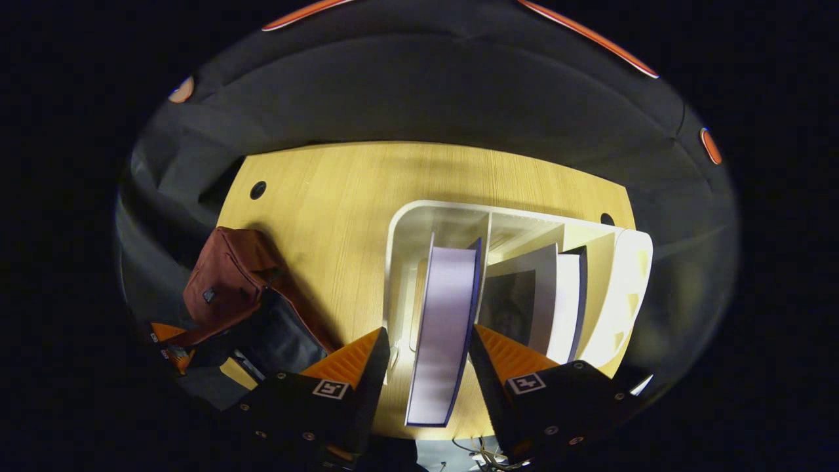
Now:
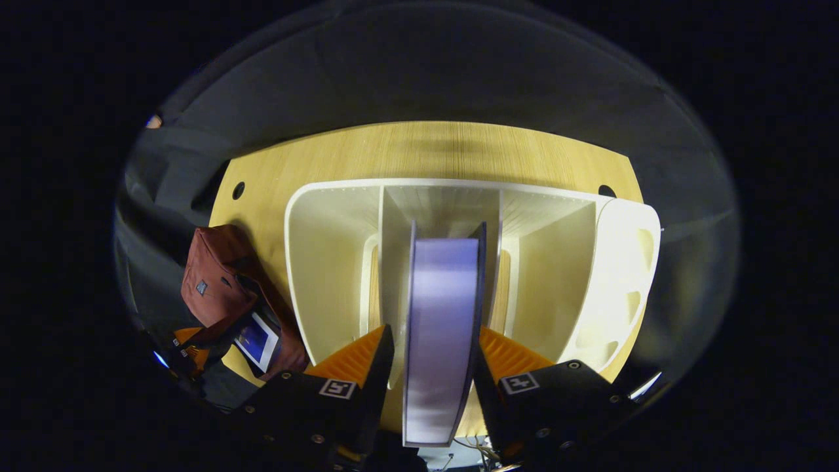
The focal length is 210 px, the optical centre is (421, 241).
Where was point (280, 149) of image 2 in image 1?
[308, 152]
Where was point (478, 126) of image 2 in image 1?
[507, 156]
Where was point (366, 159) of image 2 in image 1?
[410, 176]
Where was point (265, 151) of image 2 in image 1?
[288, 151]
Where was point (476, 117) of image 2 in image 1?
[509, 149]
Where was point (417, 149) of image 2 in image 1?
[458, 173]
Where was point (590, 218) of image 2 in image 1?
[607, 246]
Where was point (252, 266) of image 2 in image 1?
[277, 275]
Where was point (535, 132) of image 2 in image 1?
[552, 165]
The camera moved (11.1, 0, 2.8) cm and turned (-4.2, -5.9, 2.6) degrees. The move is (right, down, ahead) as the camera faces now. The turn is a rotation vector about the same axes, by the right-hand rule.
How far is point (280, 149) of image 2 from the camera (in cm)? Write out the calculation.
In image 1: (308, 152)
Lens distortion: too large to triangulate
Depth ≈ 38.4 cm
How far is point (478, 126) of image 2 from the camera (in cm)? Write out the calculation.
In image 1: (507, 156)
Lens distortion: too large to triangulate
Depth ≈ 33.7 cm
